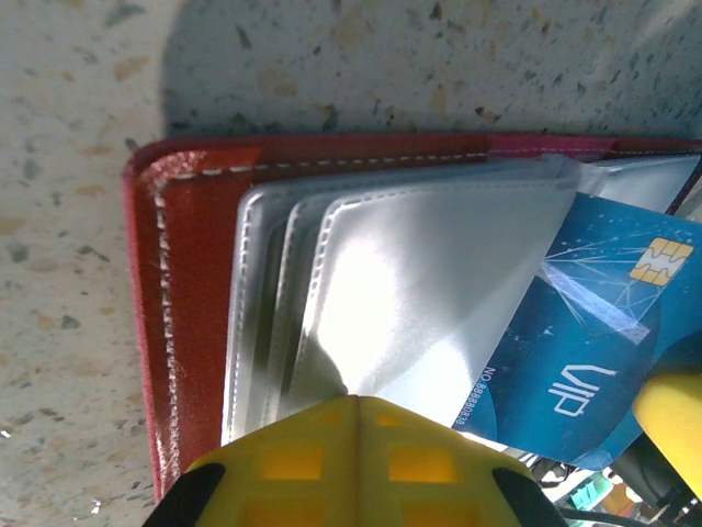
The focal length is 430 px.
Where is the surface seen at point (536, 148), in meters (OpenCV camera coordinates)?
(0.036, -0.022, 0.082)

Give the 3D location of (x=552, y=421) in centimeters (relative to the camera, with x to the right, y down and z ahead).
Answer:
(5.7, 4.5, 12.0)

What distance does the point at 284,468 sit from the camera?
0.228ft

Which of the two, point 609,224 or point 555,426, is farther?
point 555,426

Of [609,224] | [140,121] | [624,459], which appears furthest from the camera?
[624,459]

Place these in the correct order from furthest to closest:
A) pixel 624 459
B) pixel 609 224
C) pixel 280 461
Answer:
pixel 624 459 → pixel 609 224 → pixel 280 461

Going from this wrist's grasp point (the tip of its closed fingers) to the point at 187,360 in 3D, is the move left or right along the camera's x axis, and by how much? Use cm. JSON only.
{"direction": "left", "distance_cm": 2.6}

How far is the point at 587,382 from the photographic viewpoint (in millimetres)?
111

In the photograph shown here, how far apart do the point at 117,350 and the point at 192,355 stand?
1.1cm

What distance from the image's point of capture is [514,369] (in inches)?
4.55

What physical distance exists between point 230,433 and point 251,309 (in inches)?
1.17

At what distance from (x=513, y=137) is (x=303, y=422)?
6.4 cm

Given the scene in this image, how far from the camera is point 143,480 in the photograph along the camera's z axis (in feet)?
0.279

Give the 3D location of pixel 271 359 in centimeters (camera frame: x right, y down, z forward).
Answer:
(-1.3, 1.6, 7.1)

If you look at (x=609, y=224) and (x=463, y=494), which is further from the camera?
(x=609, y=224)

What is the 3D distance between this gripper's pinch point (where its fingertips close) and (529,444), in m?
0.065

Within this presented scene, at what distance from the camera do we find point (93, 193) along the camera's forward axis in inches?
1.92

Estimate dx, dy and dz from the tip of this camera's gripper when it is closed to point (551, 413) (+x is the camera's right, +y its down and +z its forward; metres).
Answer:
(0.055, 0.008, 0.026)

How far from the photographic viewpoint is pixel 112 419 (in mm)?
71

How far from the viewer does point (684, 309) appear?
0.320ft

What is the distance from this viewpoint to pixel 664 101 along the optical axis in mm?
106

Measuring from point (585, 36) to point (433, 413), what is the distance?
9.6 centimetres

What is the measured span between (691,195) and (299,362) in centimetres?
16.3

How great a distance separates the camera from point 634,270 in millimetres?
95

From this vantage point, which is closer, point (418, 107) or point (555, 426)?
point (418, 107)

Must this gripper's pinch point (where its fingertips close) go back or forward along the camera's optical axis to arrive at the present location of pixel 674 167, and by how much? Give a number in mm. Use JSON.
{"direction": "forward", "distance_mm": 20}

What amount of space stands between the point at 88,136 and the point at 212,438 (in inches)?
2.27
